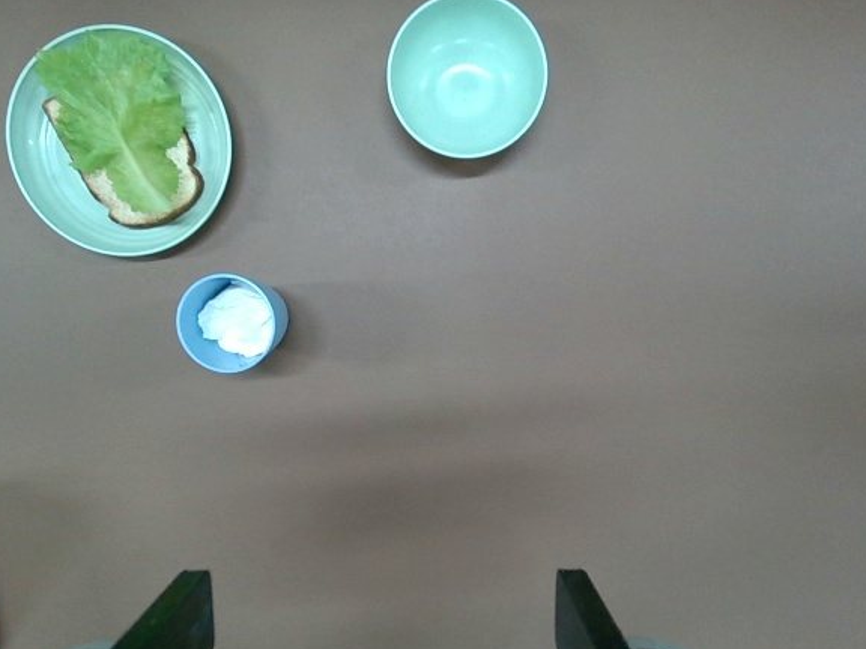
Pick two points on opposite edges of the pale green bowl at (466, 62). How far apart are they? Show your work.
Real size ≈ 13.4 cm
Edges: (387, 77), (546, 77)
Size in the image = 546 - 387 = 159 px
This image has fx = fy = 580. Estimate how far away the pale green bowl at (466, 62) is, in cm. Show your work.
Distance = focal length * real size / size in the image = 580 * 13.4 / 159 = 48.9 cm
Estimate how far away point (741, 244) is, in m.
0.556
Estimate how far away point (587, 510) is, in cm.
59.1
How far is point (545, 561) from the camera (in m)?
0.598
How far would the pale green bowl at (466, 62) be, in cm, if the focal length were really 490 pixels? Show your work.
Distance = focal length * real size / size in the image = 490 * 13.4 / 159 = 41.3 cm
